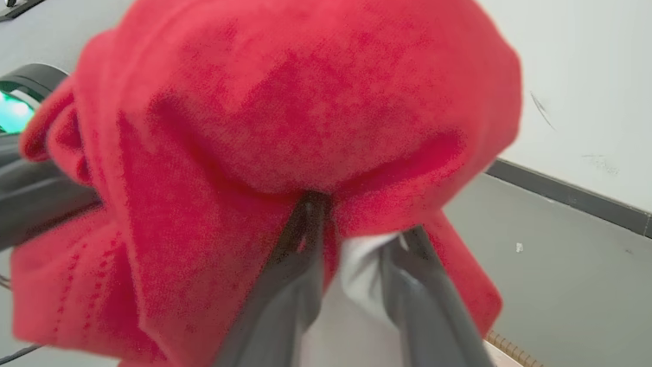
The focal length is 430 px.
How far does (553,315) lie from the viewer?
56.9 centimetres

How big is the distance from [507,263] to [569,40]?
0.33 m

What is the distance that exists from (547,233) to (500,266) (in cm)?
9.6

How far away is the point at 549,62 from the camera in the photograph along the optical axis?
1.831 ft

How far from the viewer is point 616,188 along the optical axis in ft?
1.92

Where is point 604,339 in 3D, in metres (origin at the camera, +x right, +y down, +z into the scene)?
(0.344, 0.193, 0.522)

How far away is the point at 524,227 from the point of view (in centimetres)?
69.5

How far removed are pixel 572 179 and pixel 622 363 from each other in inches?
10.57

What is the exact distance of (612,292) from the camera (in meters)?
0.56

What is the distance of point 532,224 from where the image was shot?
0.70 metres

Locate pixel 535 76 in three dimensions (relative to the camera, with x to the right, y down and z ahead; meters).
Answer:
(0.289, -0.147, 0.587)

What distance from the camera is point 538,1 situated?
1.704ft

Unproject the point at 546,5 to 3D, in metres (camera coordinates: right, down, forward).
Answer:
(0.266, -0.214, 0.512)

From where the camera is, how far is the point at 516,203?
738 mm

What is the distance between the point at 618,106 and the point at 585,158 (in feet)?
0.36

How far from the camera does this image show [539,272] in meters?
0.63
